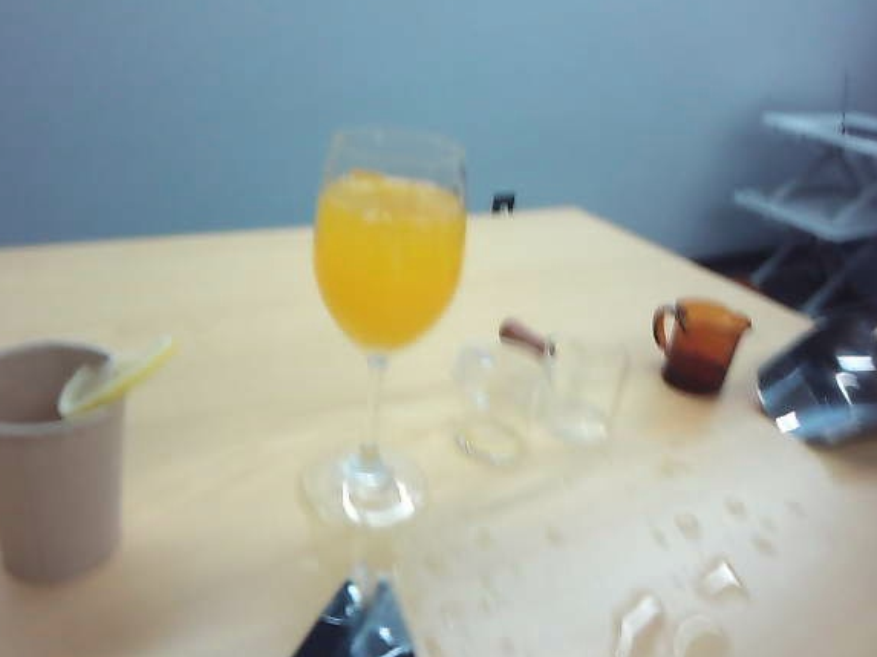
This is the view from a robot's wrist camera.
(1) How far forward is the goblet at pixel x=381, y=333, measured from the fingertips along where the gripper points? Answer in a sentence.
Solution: Along the gripper's pointing direction, the goblet at pixel x=381, y=333 lies ahead of the fingertips by 0.233 metres.
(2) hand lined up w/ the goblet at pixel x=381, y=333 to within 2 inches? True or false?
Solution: False.
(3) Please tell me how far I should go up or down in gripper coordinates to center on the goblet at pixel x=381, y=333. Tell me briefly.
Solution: It's 0.086 metres down.
